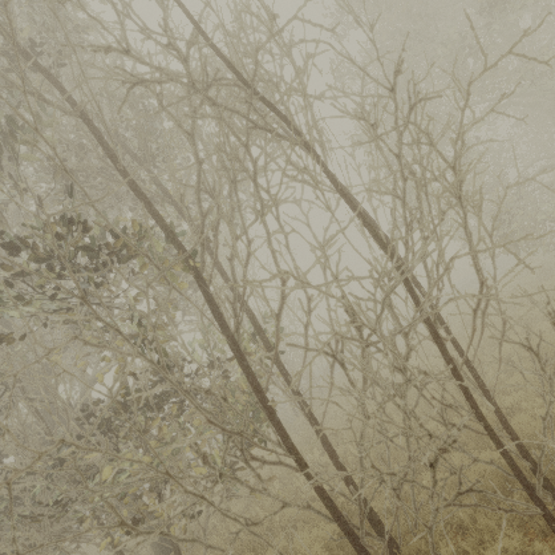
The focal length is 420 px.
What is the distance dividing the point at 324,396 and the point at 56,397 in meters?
13.1

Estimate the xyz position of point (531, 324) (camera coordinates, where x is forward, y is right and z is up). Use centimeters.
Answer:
(1074, 696, -130)

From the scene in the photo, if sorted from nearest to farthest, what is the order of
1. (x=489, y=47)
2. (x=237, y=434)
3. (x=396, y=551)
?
(x=237, y=434) < (x=396, y=551) < (x=489, y=47)

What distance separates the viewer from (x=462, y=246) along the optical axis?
19.2 m

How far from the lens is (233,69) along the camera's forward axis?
15.4 ft

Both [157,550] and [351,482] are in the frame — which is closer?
[351,482]

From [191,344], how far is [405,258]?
4.99 meters

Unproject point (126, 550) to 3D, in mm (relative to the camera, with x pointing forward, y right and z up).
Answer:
(6903, -2431, -4495)

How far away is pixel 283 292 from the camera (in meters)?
4.54

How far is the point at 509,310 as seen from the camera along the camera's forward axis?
13150mm

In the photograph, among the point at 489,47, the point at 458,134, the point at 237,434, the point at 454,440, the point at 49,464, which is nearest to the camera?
the point at 454,440

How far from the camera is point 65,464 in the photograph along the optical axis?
6284 millimetres

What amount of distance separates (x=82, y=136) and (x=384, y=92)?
12596mm

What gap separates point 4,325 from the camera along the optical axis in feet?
31.2

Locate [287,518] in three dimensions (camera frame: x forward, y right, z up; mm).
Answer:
(8077, 217, -4834)

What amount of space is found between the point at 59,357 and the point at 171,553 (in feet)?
21.7

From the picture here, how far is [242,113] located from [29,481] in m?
6.17

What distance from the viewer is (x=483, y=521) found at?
13.9 ft

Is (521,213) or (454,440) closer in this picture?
(454,440)

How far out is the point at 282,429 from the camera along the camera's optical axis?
454 cm

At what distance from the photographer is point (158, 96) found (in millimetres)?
5015

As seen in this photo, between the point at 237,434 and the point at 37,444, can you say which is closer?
the point at 237,434
